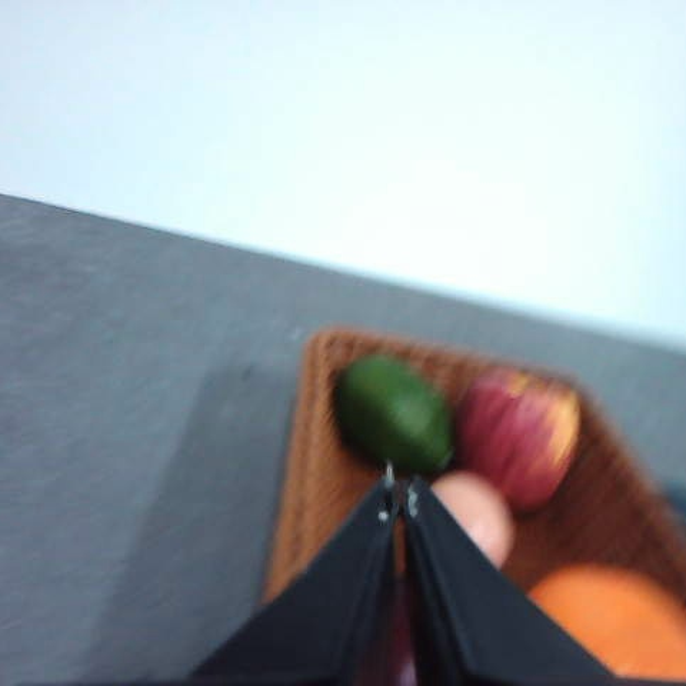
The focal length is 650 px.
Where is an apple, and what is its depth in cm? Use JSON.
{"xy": [520, 432], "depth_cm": 35.8}
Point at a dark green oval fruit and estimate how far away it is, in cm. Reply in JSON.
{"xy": [393, 413], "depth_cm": 36.9}
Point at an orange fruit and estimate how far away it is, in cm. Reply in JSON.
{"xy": [623, 629], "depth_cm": 23.7}
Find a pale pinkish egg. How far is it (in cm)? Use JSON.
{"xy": [480, 515], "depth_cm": 31.2}
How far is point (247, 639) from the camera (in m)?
0.076
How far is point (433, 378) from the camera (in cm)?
44.0
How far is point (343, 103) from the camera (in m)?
0.649
